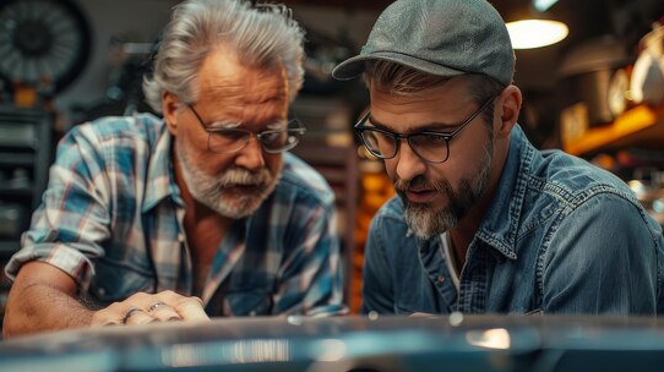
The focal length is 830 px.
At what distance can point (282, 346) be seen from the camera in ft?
1.44

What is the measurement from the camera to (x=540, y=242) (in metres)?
1.33

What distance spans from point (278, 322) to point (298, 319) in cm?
5

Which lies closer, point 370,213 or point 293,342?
point 293,342

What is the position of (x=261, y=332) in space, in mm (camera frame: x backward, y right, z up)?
(-483, -41, -85)

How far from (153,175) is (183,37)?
0.34m

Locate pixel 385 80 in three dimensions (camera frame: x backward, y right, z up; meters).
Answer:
(-1.38, 0.09, 0.18)

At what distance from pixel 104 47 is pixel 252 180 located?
17.4ft

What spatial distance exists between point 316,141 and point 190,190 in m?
4.24

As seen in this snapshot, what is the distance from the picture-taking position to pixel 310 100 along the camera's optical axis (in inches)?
249

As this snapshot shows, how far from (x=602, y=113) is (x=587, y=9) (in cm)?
137

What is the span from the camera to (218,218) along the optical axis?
2.03m

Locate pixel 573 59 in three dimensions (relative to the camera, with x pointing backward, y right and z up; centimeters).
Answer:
(-398, 117, 61)

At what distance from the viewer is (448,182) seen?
137cm

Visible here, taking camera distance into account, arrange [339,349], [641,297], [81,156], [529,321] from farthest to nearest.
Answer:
[81,156], [641,297], [529,321], [339,349]

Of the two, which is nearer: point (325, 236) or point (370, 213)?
point (325, 236)

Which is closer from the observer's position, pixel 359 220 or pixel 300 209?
pixel 300 209

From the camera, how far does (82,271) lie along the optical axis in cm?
171

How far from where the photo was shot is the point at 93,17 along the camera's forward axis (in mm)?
6766

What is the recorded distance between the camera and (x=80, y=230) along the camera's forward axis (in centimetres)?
176

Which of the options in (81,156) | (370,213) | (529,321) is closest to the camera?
(529,321)

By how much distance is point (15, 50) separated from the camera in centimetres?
646

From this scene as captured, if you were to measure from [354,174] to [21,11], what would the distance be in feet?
9.89
